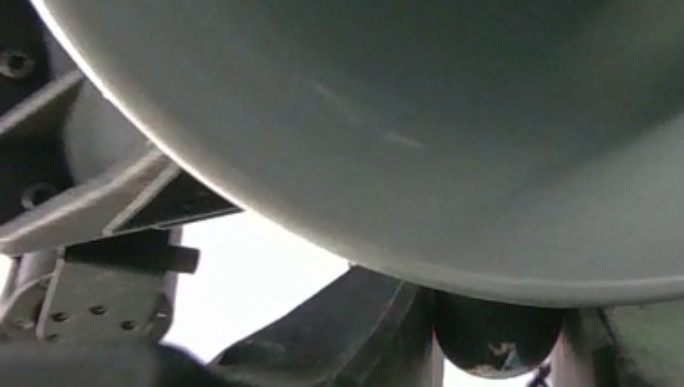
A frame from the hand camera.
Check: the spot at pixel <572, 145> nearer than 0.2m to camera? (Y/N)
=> Y.
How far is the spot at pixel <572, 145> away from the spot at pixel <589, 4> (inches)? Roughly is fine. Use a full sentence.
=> Going straight from the spot at pixel <572, 145> to the spot at pixel <589, 4> covers 1in.
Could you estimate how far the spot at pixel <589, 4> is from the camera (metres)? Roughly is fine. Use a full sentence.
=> Along the camera's viewing axis, the spot at pixel <589, 4> is 0.11m out.
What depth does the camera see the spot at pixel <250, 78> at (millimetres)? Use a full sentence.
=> Relative to the camera, the spot at pixel <250, 78> sits at a depth of 95mm.
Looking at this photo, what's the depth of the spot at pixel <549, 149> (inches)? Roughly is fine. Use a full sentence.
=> From where the picture was taken, the spot at pixel <549, 149> is about 4in away.
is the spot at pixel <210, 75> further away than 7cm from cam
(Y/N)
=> Y.
